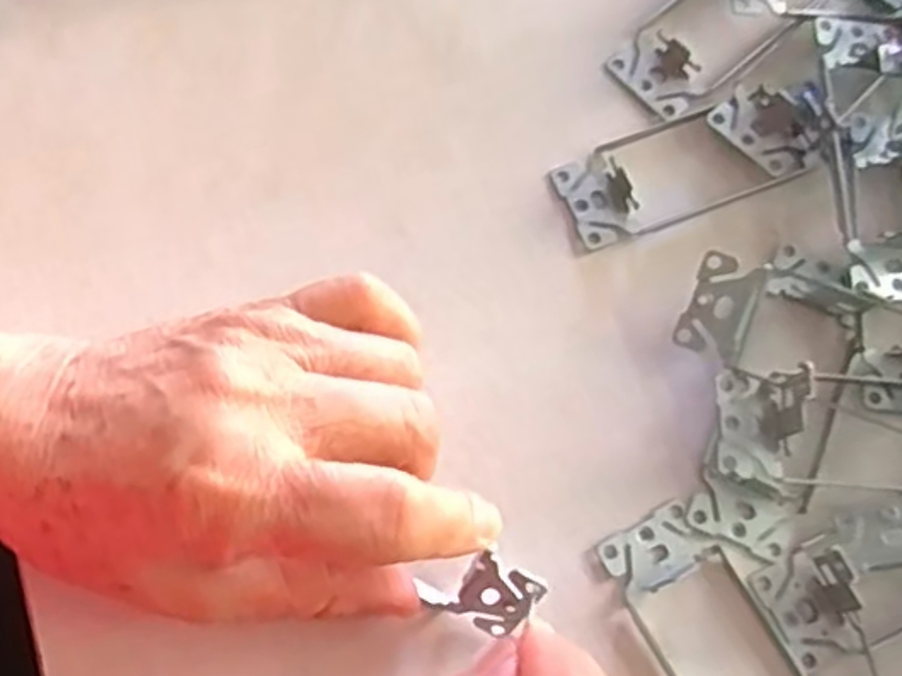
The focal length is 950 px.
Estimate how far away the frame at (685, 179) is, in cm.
32.9
